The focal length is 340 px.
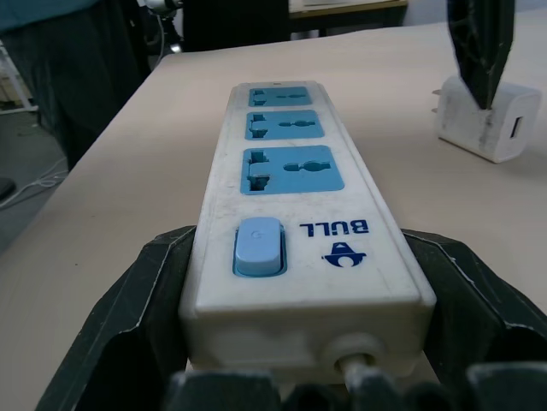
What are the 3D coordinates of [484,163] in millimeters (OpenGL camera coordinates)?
(123, 24, -191)

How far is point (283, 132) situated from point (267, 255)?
0.080 m

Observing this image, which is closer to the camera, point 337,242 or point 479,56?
point 337,242

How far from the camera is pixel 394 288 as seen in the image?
0.068 meters

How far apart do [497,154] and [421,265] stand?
0.139m

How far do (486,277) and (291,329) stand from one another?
3.9 cm

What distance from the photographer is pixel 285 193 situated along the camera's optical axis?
0.098m

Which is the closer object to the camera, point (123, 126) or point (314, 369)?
point (314, 369)

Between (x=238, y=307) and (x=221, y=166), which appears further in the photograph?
(x=221, y=166)

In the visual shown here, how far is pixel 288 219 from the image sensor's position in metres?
0.087

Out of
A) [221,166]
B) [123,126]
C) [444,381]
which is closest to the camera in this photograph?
[444,381]

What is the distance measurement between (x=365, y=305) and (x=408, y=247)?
20mm

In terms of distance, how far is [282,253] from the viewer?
3.03 inches

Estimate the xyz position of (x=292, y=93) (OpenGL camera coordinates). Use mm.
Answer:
(13, 61, -183)

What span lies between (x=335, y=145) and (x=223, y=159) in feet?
0.138

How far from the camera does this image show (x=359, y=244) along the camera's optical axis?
0.078m

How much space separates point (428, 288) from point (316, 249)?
0.025 metres

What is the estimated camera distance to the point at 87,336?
5.7 cm

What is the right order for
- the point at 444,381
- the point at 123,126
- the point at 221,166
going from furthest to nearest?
the point at 123,126
the point at 221,166
the point at 444,381

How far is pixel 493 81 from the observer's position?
0.465 ft

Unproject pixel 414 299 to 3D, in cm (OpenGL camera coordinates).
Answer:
(2.9, -1.9, -6.6)

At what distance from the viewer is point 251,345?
0.070 metres

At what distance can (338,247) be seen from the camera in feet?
0.255
